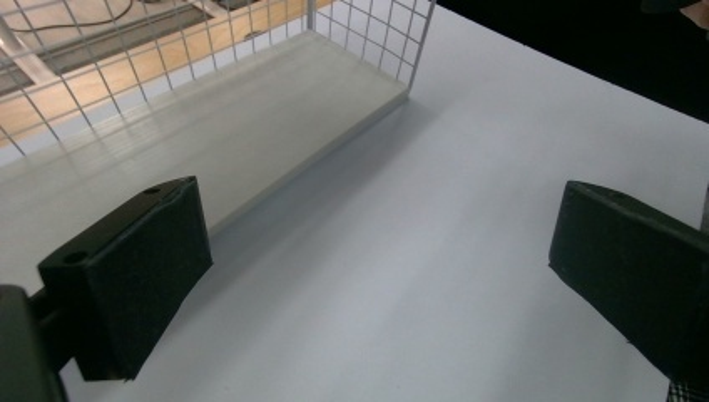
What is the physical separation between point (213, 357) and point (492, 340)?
7.30 inches

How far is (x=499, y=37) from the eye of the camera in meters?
0.520

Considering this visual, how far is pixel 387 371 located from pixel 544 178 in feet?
0.802

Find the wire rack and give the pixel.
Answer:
(251, 51)

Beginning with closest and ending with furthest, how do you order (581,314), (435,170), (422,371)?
(422,371)
(581,314)
(435,170)

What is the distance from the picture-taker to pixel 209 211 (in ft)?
0.883

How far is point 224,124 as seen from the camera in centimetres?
32.6

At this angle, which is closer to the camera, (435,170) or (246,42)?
(435,170)

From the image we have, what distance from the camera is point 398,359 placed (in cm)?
23.6

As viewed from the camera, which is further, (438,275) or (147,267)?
(438,275)

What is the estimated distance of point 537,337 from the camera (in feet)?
0.842

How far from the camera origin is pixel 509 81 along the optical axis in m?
0.451

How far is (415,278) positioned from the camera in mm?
273

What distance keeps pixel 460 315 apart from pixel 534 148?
0.703 feet

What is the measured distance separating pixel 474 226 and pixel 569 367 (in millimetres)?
120

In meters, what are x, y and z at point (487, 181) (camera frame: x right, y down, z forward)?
(0.125, -0.018, 0.343)

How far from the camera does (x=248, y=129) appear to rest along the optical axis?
1.069 ft

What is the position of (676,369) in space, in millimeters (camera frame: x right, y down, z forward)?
(59, 31, 66)
